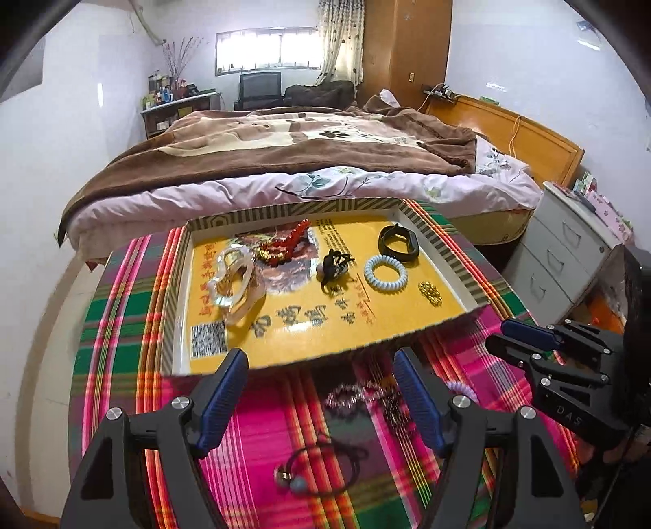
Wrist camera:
[request] How much distance separates the camera from the point at (389, 186)? [millimetres] No need to be exact. Tell me briefly.
[reply] 632 millimetres from the camera.
[request] In this photo, does the point at (123, 296) lie less than 100 millimetres from the point the shot was taken from? Answer yes or no.
[reply] No.
[request] distance camera the point at (181, 158)
[millimetres] No need to be exact. Tell me briefly.
[reply] 671 millimetres.
[request] Can you estimate how far the point at (451, 176) is from the point at (301, 264)? [millimetres] No need to be exact. Tell me briefly.
[reply] roughly 806 millimetres
